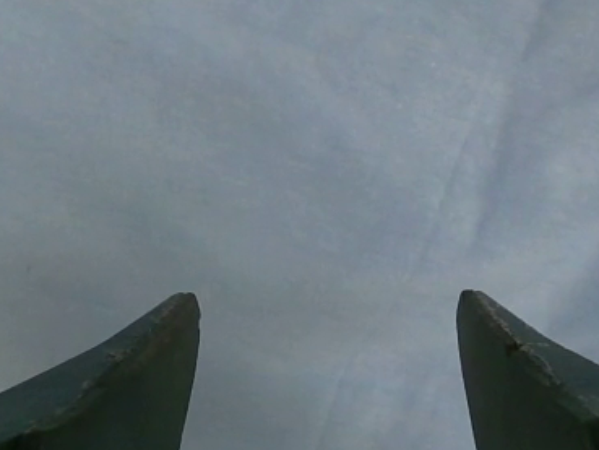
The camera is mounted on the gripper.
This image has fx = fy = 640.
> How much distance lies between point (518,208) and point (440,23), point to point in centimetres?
~7.4 cm
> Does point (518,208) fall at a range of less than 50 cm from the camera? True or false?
True.
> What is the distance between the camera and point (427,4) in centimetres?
Roughly 22.9 cm.
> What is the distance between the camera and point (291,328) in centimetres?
I'd estimate 25.4 cm.
